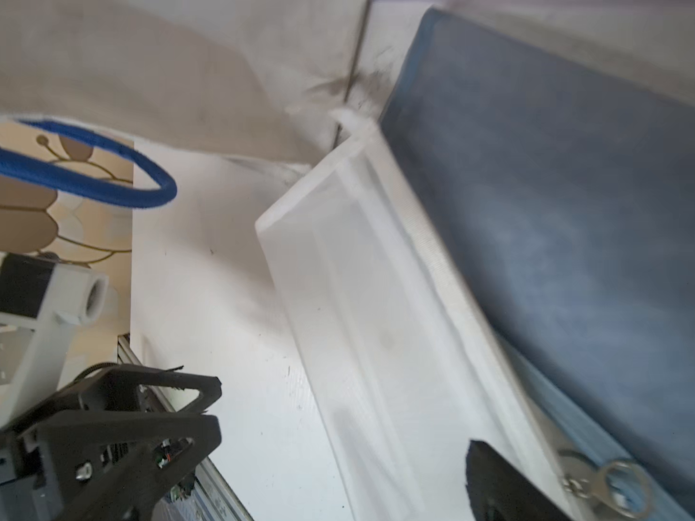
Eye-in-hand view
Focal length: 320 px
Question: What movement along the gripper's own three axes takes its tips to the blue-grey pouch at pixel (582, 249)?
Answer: It's 123 mm right, 36 mm up and 73 mm forward.

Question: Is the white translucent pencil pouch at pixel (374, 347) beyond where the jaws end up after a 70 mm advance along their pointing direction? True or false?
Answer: True.

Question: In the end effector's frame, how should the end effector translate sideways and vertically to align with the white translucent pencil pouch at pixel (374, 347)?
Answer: The sideways and vertical offset from the gripper's axis to the white translucent pencil pouch at pixel (374, 347) is 48 mm right and 52 mm down.

